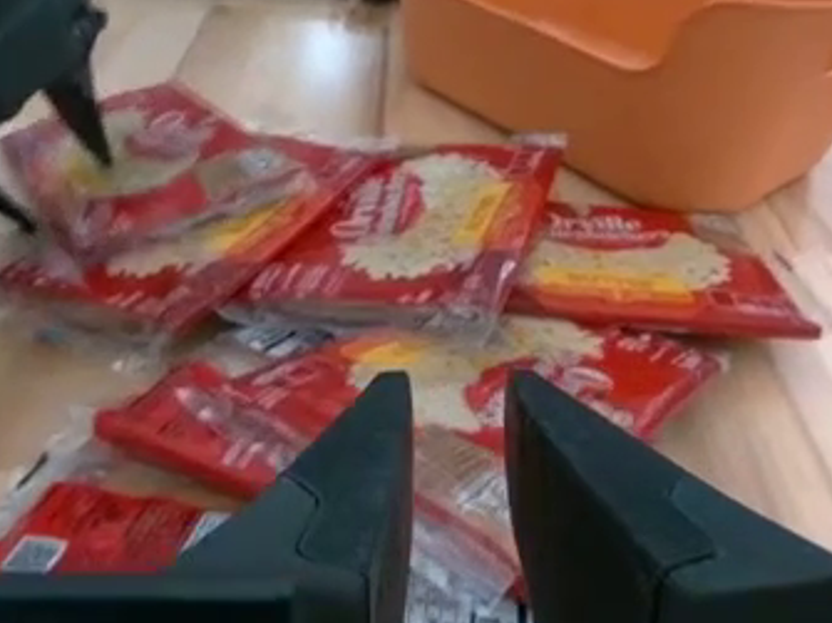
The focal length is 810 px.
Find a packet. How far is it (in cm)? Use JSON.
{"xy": [199, 170], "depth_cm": 38.5}
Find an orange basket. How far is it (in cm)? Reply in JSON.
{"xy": [711, 80], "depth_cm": 35.5}
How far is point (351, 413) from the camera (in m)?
0.091
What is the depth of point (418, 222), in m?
0.355
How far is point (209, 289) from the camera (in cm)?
31.7
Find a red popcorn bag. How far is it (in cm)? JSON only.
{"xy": [137, 296], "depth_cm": 31.3}
